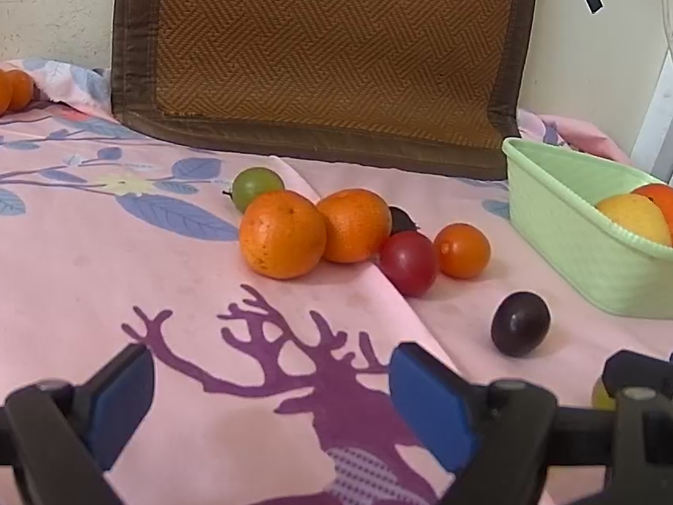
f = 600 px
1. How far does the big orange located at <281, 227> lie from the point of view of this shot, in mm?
251 mm.
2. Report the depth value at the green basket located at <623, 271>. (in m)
0.280 m.
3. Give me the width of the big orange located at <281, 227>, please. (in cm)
3.7 cm.
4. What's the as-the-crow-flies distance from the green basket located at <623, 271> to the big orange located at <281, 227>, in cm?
18.7 cm.
